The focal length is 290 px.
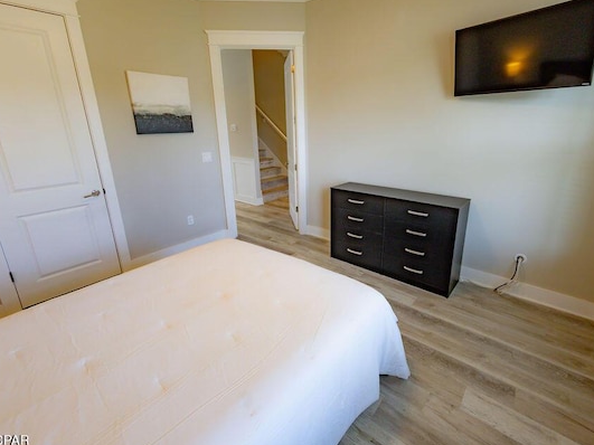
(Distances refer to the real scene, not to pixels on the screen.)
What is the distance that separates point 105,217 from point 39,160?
0.65 m

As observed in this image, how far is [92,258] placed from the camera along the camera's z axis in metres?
2.71

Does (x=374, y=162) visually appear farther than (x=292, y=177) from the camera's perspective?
No

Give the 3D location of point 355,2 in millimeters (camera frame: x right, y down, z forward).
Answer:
(568, -2135, 2770)

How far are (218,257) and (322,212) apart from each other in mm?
2028

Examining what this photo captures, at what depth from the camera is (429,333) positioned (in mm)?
2009

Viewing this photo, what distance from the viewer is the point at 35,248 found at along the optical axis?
2.41 meters

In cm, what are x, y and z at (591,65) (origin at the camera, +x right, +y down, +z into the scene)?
(167, -89, 159)

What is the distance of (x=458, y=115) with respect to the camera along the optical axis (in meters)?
2.36

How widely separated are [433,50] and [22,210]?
11.6ft

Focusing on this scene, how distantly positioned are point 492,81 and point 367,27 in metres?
1.35

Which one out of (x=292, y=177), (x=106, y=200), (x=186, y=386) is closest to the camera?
(x=186, y=386)

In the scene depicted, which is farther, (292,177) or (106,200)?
(292,177)

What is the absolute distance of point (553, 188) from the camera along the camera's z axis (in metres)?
2.06

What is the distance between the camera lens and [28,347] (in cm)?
115

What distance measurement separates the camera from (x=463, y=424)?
140cm

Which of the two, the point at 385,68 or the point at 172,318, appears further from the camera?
the point at 385,68

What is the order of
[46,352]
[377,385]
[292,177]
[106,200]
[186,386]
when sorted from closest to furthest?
[186,386] < [46,352] < [377,385] < [106,200] < [292,177]

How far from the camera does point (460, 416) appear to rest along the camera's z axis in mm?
1439

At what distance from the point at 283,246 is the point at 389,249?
4.40 feet

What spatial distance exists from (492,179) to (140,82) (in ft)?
10.6

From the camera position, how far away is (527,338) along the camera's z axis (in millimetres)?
1924

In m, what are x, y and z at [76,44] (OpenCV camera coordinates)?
(-1.76, -1.43, 2.35)
